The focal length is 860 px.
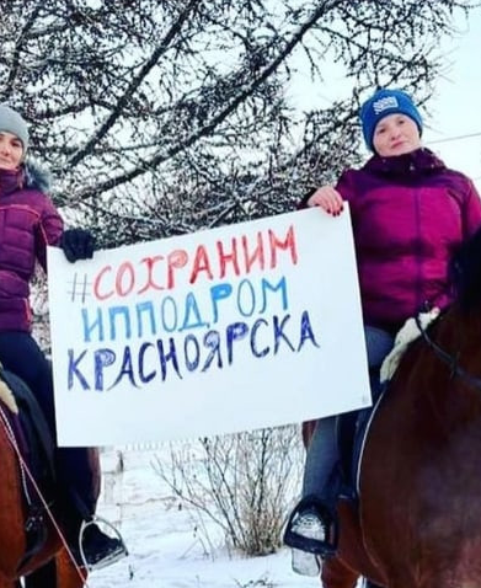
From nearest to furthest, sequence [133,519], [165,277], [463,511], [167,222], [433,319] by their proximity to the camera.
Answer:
[463,511]
[433,319]
[165,277]
[167,222]
[133,519]

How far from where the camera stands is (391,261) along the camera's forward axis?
374 centimetres

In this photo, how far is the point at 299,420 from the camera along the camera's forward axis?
348cm

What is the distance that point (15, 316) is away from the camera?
12.8 feet

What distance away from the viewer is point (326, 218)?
3.70 m

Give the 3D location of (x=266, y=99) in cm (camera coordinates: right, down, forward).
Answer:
(20, -152, 694)

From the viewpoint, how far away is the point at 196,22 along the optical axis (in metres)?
6.65

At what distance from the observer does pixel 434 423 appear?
2.99m

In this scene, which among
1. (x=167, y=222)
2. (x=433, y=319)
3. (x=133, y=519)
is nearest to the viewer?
(x=433, y=319)

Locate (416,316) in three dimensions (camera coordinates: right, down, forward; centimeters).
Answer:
(67, 9, 331)

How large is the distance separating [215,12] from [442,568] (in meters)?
5.00

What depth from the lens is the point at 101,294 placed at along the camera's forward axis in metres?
3.95

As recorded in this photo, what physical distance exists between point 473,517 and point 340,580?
170cm

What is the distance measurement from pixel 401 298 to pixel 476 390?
927 mm

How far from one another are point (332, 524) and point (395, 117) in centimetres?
173

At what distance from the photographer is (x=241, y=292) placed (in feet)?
12.4

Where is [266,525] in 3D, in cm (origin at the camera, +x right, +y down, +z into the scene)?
(27, 238, 859)

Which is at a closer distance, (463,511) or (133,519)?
(463,511)

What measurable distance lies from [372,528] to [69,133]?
15.2 feet

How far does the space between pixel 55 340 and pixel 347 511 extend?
59.0 inches

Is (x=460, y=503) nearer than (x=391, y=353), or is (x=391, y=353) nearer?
(x=460, y=503)

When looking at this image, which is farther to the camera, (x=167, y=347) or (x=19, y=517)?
(x=167, y=347)

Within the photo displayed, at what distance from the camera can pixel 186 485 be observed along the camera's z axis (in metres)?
9.24
